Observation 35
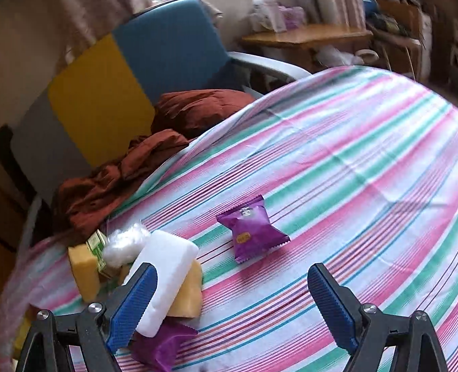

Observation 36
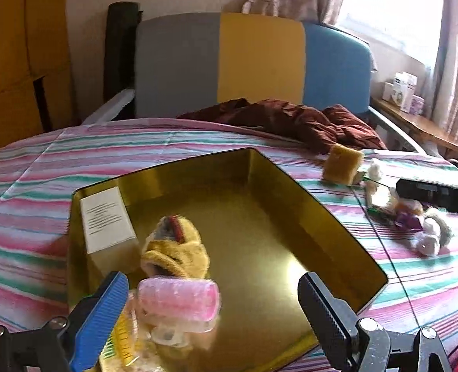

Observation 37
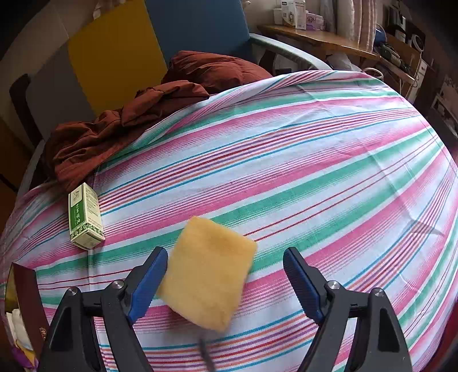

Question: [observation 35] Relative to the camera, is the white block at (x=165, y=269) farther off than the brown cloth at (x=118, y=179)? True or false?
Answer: false

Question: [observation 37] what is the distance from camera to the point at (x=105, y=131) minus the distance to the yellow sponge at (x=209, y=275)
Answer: approximately 9.1 centimeters

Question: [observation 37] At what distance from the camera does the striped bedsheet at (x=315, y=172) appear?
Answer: approximately 16.4 centimeters

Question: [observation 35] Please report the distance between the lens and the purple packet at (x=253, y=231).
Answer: approximately 19.6 centimeters

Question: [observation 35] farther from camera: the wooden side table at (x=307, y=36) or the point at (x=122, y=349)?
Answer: the wooden side table at (x=307, y=36)

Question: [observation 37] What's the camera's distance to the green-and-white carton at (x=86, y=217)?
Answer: approximately 13.9 centimeters

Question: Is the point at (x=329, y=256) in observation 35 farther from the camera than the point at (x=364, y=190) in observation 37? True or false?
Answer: true

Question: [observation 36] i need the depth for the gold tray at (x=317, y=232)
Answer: approximately 28.1 centimeters

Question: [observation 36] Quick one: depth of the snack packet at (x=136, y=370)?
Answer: approximately 13.4 centimeters

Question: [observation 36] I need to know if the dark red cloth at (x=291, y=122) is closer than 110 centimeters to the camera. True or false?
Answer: true

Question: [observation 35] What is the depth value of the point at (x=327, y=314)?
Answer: approximately 7.7 centimeters

